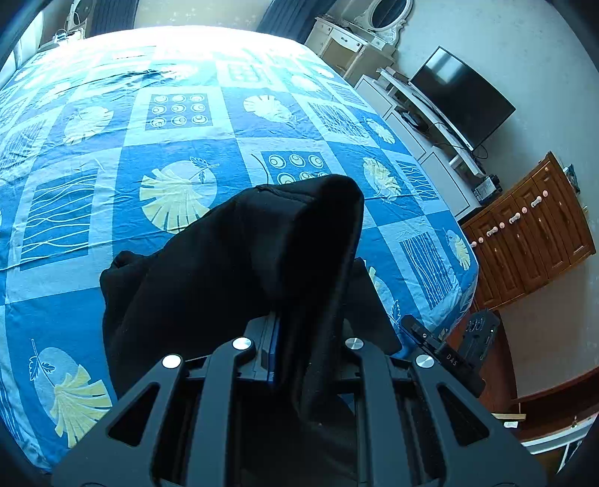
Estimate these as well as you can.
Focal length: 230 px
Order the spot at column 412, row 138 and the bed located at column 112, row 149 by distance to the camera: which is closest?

the bed located at column 112, row 149

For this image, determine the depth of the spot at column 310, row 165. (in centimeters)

roughly 46.0cm

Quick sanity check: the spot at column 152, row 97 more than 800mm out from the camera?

nope

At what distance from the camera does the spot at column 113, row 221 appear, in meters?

roughly 0.239m

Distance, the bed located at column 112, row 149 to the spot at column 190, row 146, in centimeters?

roughly 15.5cm

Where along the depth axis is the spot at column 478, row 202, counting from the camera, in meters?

roughly 1.325m

